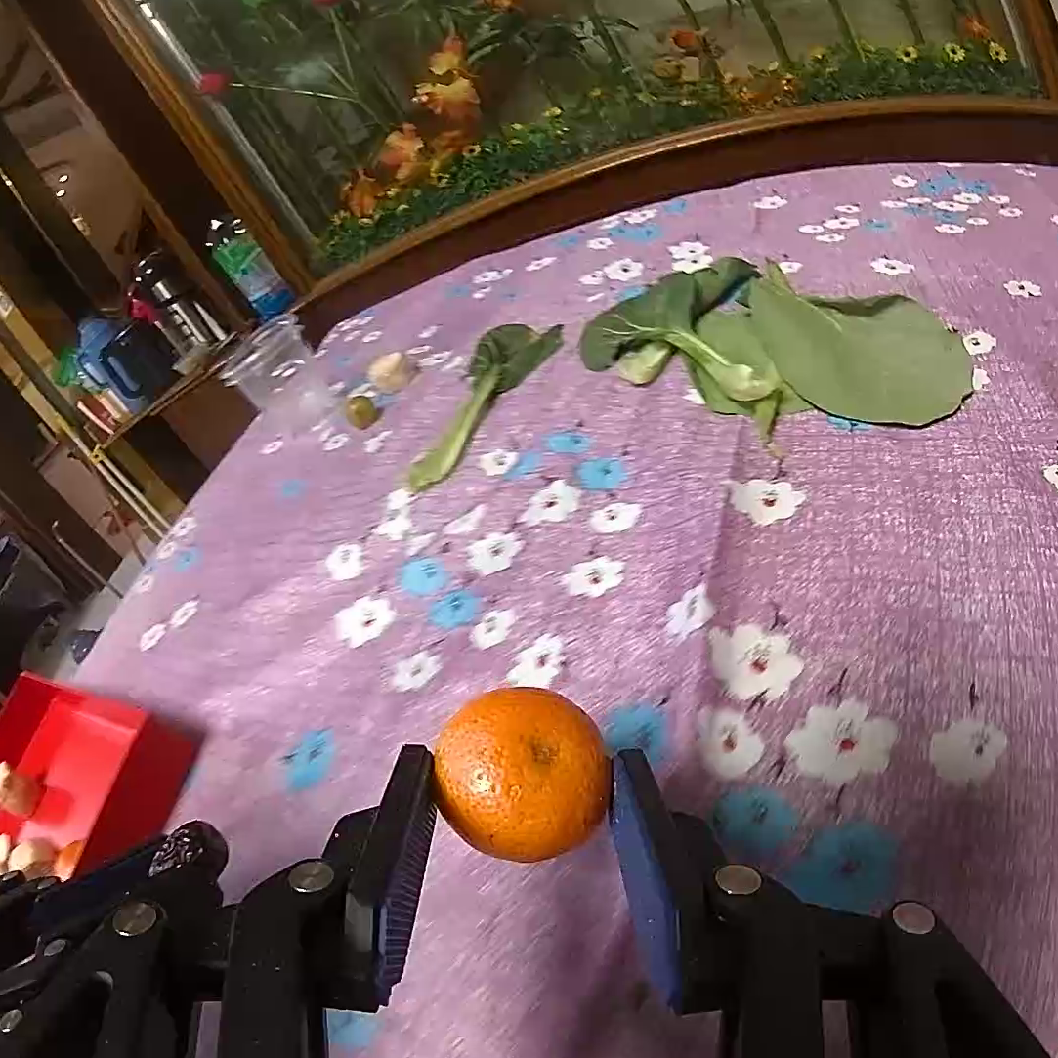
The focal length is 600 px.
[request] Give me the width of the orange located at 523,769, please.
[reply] About 34 millimeters
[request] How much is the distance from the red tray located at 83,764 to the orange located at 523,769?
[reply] About 323 millimeters
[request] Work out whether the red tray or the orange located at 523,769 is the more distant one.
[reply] The red tray
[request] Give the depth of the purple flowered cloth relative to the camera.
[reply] About 121 millimeters
